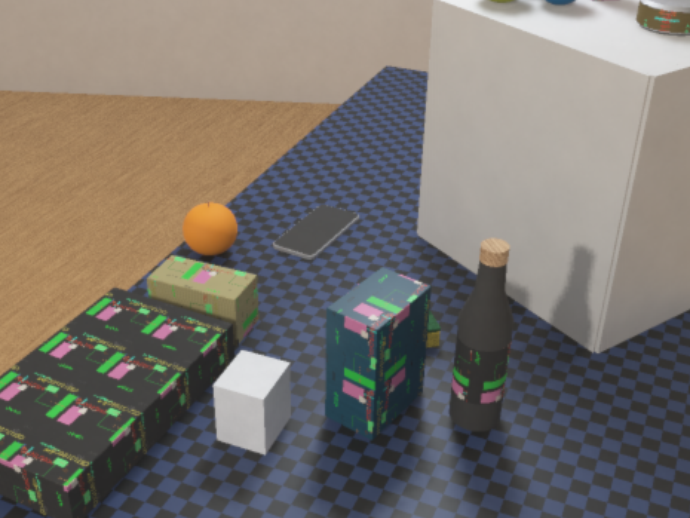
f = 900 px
### Is the bottle at x=483, y=343 located more distant from the camera compared to pixel x=520, y=161?
(A) Yes
(B) No
B

### Is the box at x=376, y=351 located more distant from the camera compared to pixel x=615, y=269?
(A) No
(B) Yes
A

### Is pixel x=66, y=463 located more distant from the camera compared to pixel x=453, y=413?
(A) No
(B) Yes
A

### What is the distance between the camera and pixel x=359, y=327?
(A) 96cm
(B) 55cm
(C) 32cm
(D) 166cm
A

### For this image, determine the depth of pixel x=177, y=416.
(A) 104cm
(B) 72cm
A

### Estimate depth: pixel x=27, y=468.
(A) 89cm
(B) 195cm
A

